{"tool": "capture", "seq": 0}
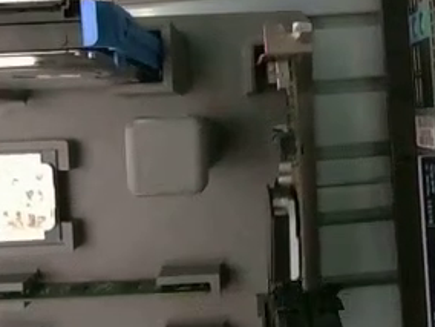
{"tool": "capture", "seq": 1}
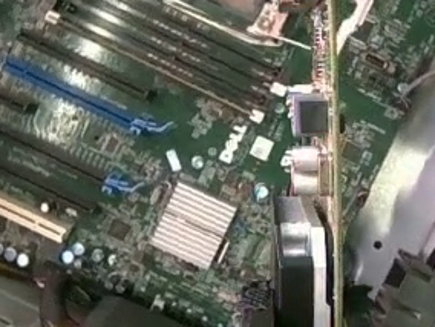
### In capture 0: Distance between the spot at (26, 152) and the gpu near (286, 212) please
Approximately 16.1 centimeters

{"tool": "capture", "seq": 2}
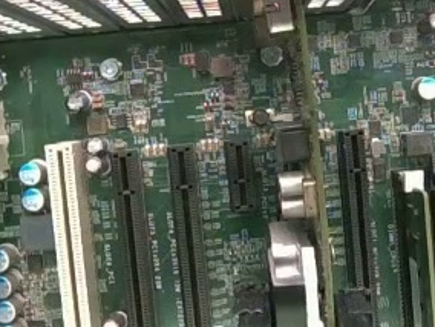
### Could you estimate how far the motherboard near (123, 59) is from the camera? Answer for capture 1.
Approximately 38.8 centimeters

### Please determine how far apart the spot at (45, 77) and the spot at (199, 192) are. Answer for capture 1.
Approximately 12.3 centimeters

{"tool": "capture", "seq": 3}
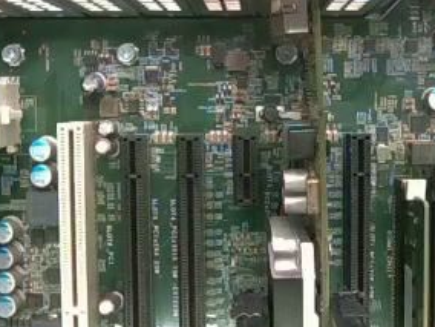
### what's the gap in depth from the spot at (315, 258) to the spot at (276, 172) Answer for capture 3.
Approximately 6.0 centimeters

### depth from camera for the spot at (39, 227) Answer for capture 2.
Approximately 22.4 centimeters

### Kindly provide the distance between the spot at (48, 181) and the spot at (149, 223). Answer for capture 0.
Approximately 6.3 centimeters

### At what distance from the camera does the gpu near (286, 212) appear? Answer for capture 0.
Approximately 28.8 centimeters

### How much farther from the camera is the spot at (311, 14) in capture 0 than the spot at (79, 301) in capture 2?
14.0 centimeters

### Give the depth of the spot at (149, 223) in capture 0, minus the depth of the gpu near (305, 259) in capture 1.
23.2 centimeters

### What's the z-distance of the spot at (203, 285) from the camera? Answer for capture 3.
Approximately 23.1 centimeters

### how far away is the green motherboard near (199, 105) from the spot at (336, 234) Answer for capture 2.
Approximately 6.9 centimeters

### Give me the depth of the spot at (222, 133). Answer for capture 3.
Approximately 22.6 centimeters

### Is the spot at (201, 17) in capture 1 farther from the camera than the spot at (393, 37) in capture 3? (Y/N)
Y

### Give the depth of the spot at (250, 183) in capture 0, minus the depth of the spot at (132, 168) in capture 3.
14.3 centimeters

